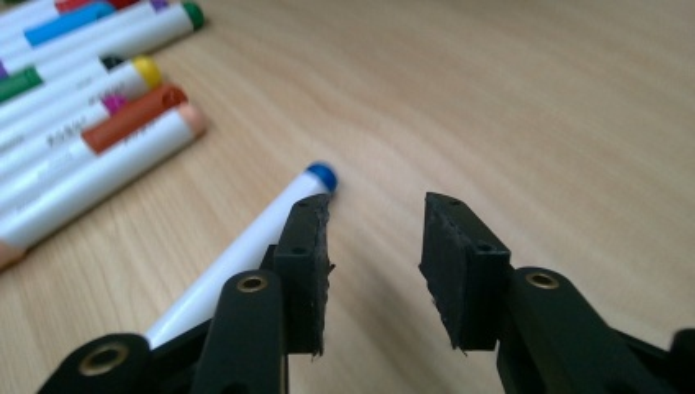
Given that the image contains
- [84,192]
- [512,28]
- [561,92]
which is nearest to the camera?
[84,192]

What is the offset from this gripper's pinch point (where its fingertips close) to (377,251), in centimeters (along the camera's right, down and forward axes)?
(0.3, 1.4, 2.4)

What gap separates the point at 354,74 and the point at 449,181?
0.254 feet

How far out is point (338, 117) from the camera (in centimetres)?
17.1

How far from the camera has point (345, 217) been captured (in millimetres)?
144

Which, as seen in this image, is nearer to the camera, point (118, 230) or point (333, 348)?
point (333, 348)

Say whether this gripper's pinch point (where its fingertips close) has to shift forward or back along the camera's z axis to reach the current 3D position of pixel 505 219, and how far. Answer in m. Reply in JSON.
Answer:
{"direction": "forward", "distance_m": 0.027}

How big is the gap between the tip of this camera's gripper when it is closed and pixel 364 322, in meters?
0.039

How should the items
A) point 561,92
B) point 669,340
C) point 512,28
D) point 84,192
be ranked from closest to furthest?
1. point 669,340
2. point 84,192
3. point 561,92
4. point 512,28

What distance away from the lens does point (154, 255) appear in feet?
0.466

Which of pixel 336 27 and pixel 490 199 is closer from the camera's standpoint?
pixel 490 199

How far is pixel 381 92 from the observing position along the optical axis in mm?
177

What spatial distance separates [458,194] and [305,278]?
9.6 cm

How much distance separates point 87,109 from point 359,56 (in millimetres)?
135

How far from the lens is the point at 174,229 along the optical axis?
0.483 feet

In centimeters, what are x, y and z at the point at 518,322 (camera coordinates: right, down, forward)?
(3.0, 2.2, 6.3)

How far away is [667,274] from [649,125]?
0.070 meters

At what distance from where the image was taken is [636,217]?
13.6 cm

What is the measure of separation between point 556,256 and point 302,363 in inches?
3.88

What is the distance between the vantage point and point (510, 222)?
0.138 meters

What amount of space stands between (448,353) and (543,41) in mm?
166

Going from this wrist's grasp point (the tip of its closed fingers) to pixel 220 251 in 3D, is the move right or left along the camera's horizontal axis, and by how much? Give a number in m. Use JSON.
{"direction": "left", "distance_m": 0.059}

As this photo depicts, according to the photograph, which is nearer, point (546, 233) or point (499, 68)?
point (546, 233)

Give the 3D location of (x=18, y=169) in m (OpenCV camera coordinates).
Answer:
(-0.141, -0.012, 0.153)

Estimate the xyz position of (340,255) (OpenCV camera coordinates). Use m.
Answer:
(-0.003, 0.022, 0.137)

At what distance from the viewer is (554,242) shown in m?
0.133

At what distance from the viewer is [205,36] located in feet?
0.684
